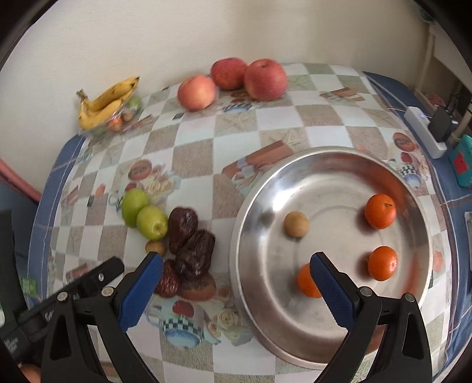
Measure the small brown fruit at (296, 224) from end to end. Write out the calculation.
Actual size ~ 2.6 cm
Endpoints: (296, 211), (296, 237)
Size in pixels = 237 - 211 = 26 px
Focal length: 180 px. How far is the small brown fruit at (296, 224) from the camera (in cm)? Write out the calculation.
Depth = focal length * actual size / size in pixels = 180 * 2.6 / 26 = 18.0 cm
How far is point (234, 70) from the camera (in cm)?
27.6
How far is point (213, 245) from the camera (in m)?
0.185
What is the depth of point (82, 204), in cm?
27.8
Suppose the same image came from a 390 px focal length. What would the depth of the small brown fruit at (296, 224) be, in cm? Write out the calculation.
Depth = focal length * actual size / size in pixels = 390 * 2.6 / 26 = 39.0 cm
